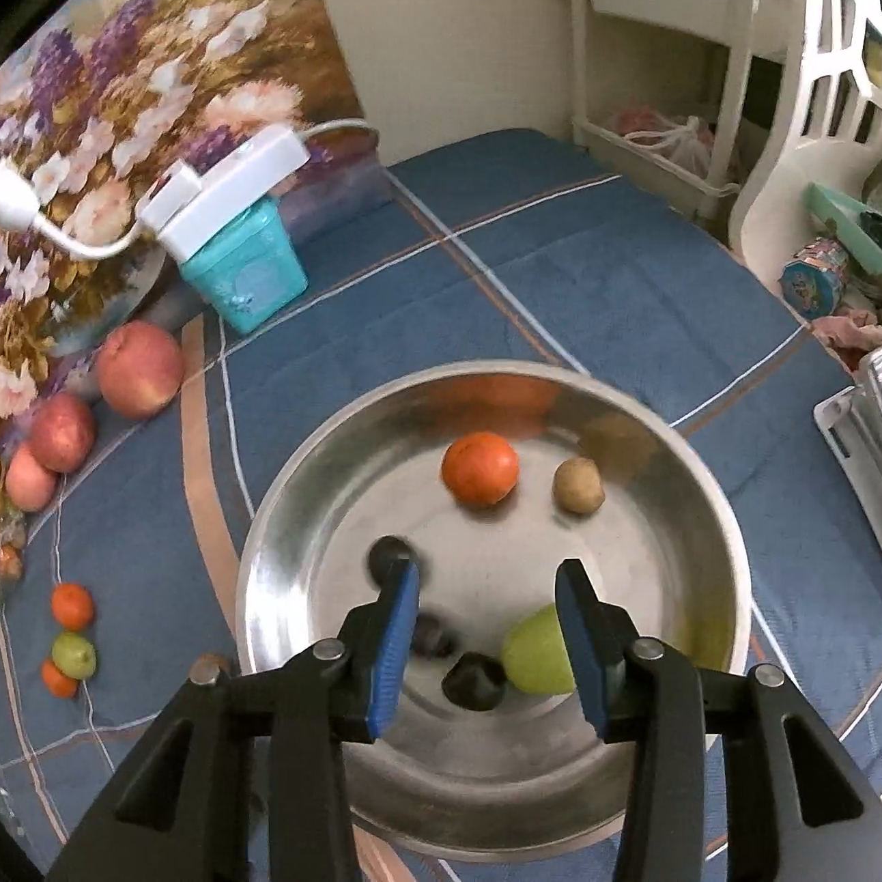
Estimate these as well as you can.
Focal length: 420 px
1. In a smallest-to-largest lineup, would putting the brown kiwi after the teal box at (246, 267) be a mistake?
yes
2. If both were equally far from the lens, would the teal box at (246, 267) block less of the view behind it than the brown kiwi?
no
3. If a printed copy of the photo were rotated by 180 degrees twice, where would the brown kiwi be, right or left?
right
